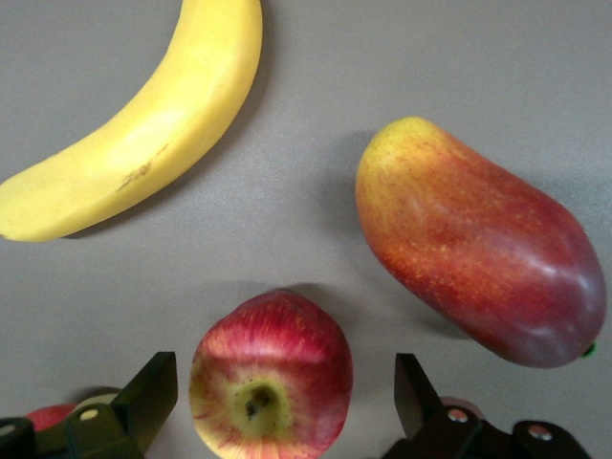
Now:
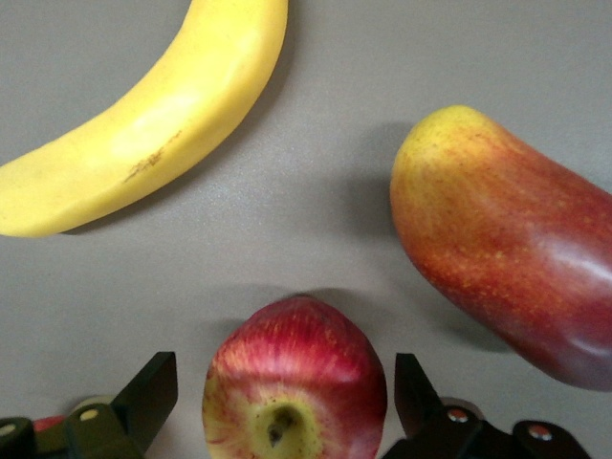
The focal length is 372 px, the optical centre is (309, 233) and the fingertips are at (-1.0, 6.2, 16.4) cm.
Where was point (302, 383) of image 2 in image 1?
[274, 363]
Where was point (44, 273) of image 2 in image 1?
[48, 275]
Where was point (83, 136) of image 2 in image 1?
[81, 150]
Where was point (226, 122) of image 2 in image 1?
[209, 136]
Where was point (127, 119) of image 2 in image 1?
[120, 134]
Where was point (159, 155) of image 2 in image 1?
[148, 166]
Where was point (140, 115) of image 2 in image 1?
[131, 131]
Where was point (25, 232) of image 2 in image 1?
[30, 237]
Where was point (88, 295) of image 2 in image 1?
[89, 294]
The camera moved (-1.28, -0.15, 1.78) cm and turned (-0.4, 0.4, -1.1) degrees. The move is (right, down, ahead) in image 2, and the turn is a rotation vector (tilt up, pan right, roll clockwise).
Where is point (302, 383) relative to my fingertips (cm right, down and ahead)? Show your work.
In image 1: (274, 363)
Lens distortion: small
Without the rotation = (274, 363) rotated by (0.4, -0.4, 1.1) degrees = (269, 359)
Disparity in x = 269 − 302 = -33 px
Pixels from centre = 269 − 309 = -40 px
Depth = (focal length × move right − pixels from centre × move ahead) / disparity = (372 × (-1.28) − (-40) × 1.78) / (-33) = (-476.16 − (-71.2)) / (-33) = -404.96 / (-33) = 12.3 cm
Right of the camera = (x − centre x) × depth / focal length = (302 − 309) × 12.3 / 372 = -0.2 cm
Down from the camera = (y − centre y) × depth / focal length = (383 − 233) × 12.3 / 372 = 5.0 cm
From the fingertips = (right, down, depth) − fingertips = (-0.2, 5.0, 12.3) − (-1.0, 6.2, 16.4) = (0.8, -1.2, -4.1) cm
Would closing now pinch that exact spot? maybe
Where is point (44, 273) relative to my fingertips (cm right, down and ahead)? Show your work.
In image 1: (48, 275)
Lens distortion: small
Without the rotation = (48, 275) rotated by (0.4, -0.4, 1.1) degrees = (44, 268)
Disparity in y = 268 − 273 = -5 px, too small to triangulate
Depth by eye ≈ 20.1 cm
Right of the camera ≈ -14.5 cm
Down from the camera ≈ 2.2 cm
From the fingertips = (right, down, depth) − fingertips = (-14.5, 2.2, 20.1) − (-1.0, 6.2, 16.4) = (-13.5, -4.0, 3.7) cm
Would closing now pinch that exact spot? no
